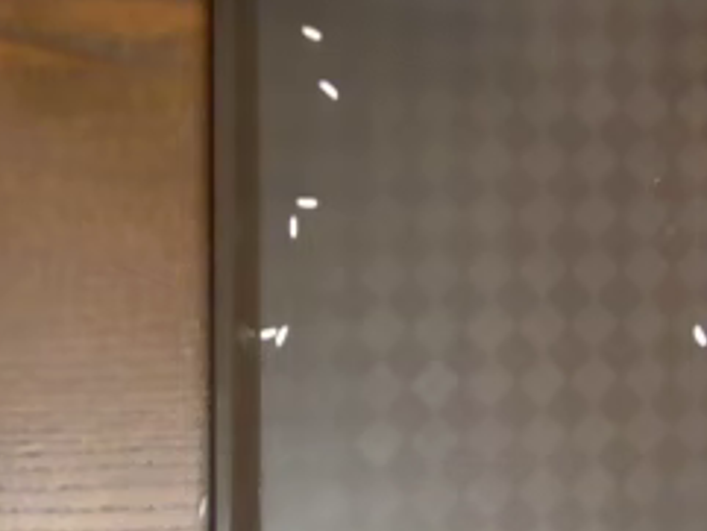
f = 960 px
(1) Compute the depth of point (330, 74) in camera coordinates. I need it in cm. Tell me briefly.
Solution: That's 29 centimetres.
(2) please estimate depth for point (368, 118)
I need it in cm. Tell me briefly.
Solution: Looks like 29 centimetres.
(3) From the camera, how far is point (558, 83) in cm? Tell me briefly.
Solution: 31 centimetres, roughly.
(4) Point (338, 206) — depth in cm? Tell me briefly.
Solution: About 29 centimetres from the camera.
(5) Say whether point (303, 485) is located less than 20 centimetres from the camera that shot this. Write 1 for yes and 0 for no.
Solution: 0
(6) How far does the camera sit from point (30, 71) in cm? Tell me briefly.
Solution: Somewhere near 27 centimetres.
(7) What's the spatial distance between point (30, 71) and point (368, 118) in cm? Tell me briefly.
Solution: That's roughly 10 centimetres.
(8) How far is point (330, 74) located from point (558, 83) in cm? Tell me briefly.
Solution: My estimate is 7 centimetres.
